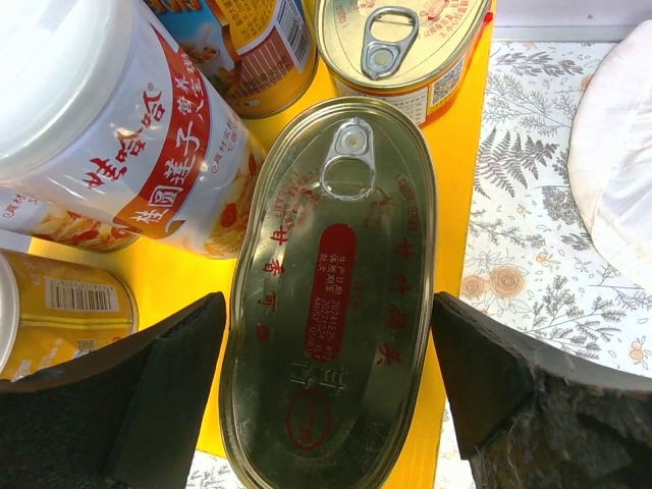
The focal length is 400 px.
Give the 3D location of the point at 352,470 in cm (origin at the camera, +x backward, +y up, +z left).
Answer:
(-12.0, -6.7, -0.7)

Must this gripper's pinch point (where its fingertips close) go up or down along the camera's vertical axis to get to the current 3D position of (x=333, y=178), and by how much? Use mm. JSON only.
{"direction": "up", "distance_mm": 43}

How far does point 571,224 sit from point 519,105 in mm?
173

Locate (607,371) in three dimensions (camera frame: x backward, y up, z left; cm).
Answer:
(-7.6, -2.4, -5.4)

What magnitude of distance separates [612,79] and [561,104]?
0.060m

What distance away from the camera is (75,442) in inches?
2.43

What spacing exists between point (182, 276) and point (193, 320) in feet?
0.312

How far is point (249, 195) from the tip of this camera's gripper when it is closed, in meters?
0.052

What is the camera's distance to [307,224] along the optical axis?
138 millimetres

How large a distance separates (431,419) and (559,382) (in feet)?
0.361

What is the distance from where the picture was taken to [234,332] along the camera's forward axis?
13.5 centimetres

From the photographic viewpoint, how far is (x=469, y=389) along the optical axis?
10.7 cm

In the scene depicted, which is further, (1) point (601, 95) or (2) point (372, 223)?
(1) point (601, 95)

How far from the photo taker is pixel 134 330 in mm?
199

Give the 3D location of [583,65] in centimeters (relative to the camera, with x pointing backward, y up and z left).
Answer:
(-52.0, 24.2, -33.4)

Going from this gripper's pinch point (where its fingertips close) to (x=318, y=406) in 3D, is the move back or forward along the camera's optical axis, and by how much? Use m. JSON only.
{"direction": "back", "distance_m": 0.022}

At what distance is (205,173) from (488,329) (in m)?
0.098

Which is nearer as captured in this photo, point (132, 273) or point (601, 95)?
point (132, 273)

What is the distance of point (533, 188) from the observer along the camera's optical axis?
0.504m

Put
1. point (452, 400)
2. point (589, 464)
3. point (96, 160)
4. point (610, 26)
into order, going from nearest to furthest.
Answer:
point (589, 464) → point (96, 160) → point (452, 400) → point (610, 26)

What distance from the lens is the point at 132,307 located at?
0.660ft

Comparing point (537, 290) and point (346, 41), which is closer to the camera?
point (346, 41)

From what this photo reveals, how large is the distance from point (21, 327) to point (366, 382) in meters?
0.124

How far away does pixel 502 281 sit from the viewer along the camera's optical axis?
49.1cm

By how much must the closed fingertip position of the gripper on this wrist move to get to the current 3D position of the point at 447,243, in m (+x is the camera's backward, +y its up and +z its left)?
(-0.028, 0.021, -0.053)

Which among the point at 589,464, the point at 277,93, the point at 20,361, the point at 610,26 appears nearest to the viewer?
the point at 589,464

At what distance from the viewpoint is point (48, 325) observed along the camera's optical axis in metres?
0.153
